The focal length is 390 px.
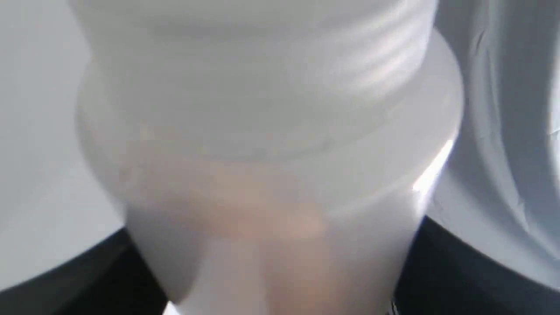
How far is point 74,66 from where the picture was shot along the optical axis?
31.5 centimetres

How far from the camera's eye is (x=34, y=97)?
0.282 metres

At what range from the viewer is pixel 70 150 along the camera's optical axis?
0.300 m

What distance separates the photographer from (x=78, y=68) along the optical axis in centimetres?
31.8

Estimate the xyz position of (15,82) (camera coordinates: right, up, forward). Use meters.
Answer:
(-0.182, 0.046, 0.271)

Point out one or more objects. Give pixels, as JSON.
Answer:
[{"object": "bottle", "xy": [271, 144]}]

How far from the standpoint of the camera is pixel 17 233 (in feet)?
0.841

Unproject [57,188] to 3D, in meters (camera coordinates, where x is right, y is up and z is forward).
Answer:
(-0.162, -0.029, 0.286)

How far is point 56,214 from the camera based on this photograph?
11.11 inches

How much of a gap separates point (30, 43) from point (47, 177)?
98 mm

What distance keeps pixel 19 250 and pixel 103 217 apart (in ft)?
0.225

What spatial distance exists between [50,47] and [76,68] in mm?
24

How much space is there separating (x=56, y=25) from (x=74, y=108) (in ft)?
0.216

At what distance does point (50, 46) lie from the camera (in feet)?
0.981

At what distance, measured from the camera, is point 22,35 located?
28.1cm
